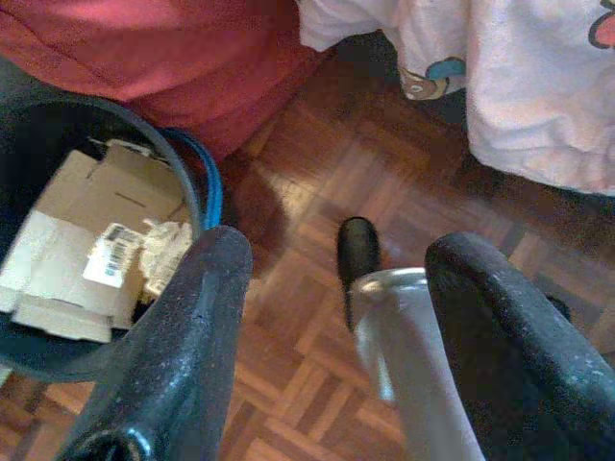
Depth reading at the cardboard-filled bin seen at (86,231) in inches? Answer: 19.4
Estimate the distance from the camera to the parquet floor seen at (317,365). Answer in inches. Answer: 26.1
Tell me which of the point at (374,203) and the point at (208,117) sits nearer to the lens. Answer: point at (208,117)
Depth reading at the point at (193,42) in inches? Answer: 15.2
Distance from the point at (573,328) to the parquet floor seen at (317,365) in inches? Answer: 25.1
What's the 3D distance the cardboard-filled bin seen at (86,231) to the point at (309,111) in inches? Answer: 15.1
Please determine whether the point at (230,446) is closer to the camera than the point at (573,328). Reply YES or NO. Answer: NO
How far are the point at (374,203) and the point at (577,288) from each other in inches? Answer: 14.1
